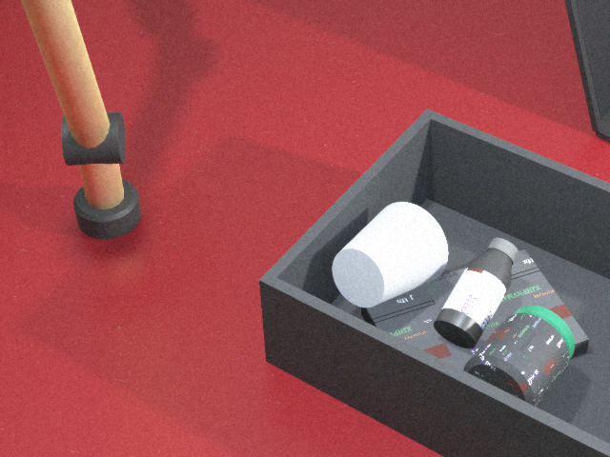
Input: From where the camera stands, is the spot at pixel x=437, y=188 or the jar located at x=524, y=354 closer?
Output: The jar located at x=524, y=354
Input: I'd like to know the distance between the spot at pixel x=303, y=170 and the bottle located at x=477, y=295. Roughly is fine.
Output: 1 ft
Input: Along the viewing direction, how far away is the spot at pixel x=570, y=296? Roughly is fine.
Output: 5 ft
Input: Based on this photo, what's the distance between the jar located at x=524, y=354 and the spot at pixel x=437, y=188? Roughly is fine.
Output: 1 ft
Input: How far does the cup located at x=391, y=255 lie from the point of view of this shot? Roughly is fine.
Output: 4 ft
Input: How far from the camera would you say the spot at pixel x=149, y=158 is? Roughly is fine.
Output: 5 ft
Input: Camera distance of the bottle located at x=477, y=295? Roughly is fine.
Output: 4 ft
